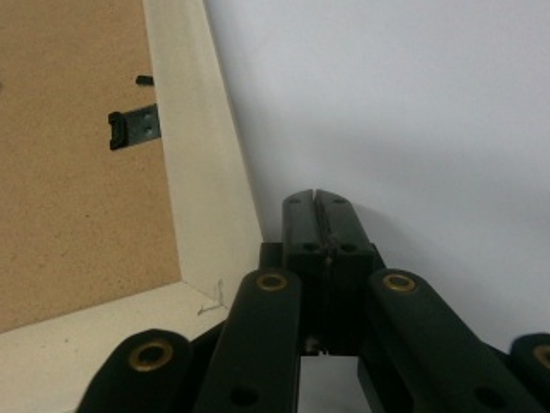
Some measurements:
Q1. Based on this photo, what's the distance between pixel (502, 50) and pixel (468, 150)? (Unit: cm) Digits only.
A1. 5

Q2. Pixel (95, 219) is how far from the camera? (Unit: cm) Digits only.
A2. 16

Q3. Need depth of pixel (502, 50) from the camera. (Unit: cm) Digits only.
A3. 14

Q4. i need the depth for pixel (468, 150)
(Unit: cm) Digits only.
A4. 12

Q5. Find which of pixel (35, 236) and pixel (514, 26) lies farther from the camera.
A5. pixel (35, 236)

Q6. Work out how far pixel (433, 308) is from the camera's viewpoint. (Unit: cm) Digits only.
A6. 6

